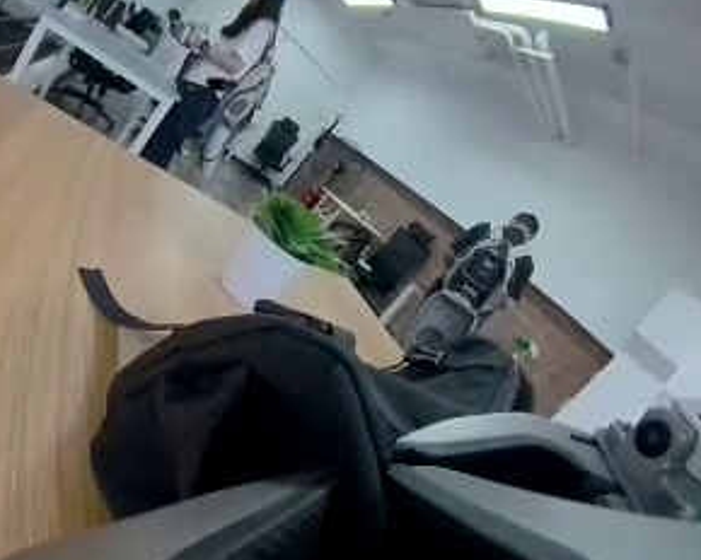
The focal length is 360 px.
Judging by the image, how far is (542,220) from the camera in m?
3.137

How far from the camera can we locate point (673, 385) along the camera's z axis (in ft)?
6.449

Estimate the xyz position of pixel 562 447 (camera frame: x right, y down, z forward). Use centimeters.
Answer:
(9.7, 7.7, 14.4)

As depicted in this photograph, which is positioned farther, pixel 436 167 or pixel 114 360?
pixel 436 167

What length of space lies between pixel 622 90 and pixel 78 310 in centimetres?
377.9

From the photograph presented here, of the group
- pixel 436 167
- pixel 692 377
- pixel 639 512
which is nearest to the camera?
pixel 639 512

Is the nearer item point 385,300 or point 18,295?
point 18,295

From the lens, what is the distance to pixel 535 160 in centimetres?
336.5

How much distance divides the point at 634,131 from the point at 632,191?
53.4cm

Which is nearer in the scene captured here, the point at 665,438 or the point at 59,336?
the point at 665,438

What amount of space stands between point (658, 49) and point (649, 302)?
1.886 meters

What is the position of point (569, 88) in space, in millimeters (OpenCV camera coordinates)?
(2201, -1970, 3131)

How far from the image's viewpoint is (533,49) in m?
2.439

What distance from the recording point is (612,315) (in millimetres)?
2539

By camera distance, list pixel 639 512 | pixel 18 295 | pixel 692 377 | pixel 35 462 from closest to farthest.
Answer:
1. pixel 639 512
2. pixel 35 462
3. pixel 18 295
4. pixel 692 377

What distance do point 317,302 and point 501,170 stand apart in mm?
3507

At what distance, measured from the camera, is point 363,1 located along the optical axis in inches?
153.08

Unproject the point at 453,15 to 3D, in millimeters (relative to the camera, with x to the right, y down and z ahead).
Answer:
(1143, -3013, 3546)

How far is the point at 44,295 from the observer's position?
0.790ft

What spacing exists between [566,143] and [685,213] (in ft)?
4.345

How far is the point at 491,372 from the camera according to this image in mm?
375

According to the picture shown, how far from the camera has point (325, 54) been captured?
515.0cm

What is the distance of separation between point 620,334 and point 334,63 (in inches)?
208.01
